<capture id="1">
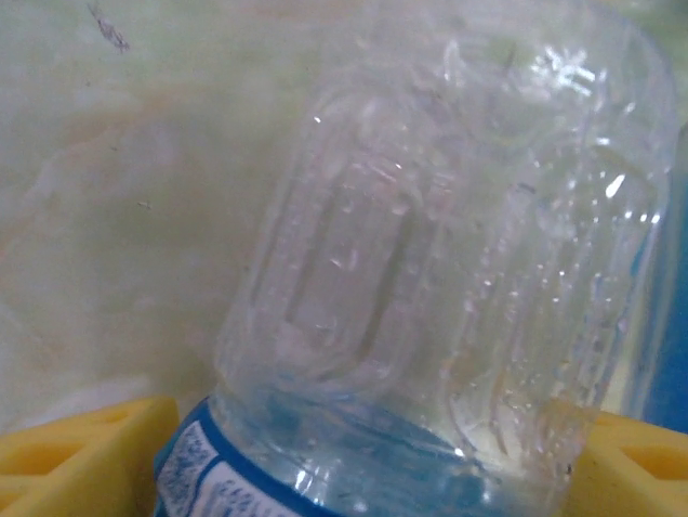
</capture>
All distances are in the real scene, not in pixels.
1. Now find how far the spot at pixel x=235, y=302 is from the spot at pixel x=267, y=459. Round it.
About 5 centimeters.
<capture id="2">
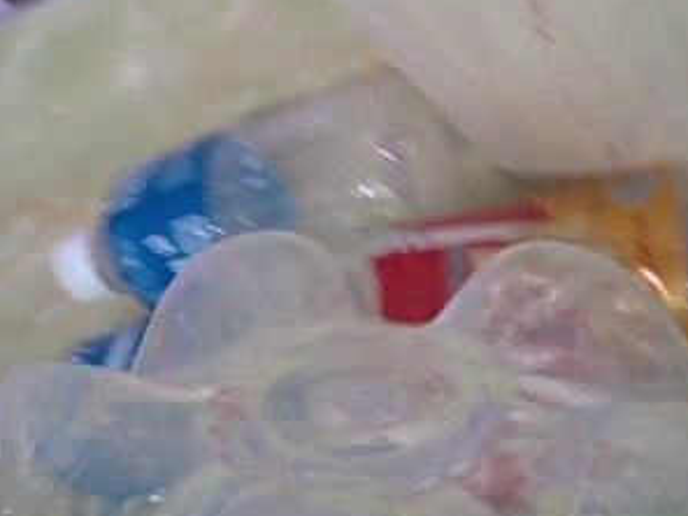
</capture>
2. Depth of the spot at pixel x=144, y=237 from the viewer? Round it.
33 centimeters or so.
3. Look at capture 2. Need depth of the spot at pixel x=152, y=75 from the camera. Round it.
It's 46 centimeters away.
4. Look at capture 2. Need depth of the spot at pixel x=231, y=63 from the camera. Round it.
Estimated at 43 centimeters.
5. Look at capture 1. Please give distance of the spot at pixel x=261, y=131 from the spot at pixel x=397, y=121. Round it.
3 centimeters
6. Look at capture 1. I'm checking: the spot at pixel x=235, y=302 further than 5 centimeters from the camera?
yep
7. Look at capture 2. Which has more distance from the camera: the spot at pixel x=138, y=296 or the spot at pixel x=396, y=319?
The more distant is the spot at pixel x=138, y=296.
